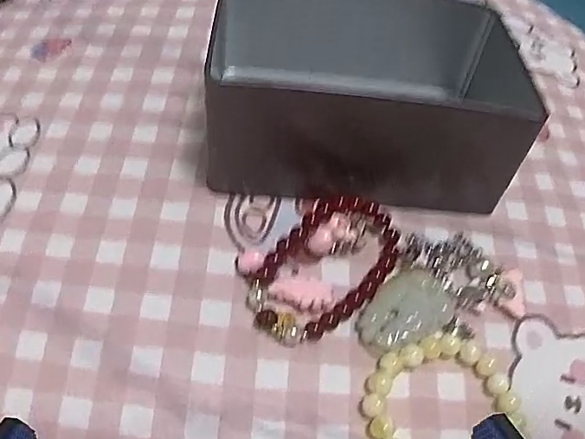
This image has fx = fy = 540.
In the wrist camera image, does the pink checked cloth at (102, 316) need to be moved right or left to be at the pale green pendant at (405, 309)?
Right
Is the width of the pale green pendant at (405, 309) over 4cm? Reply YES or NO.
NO
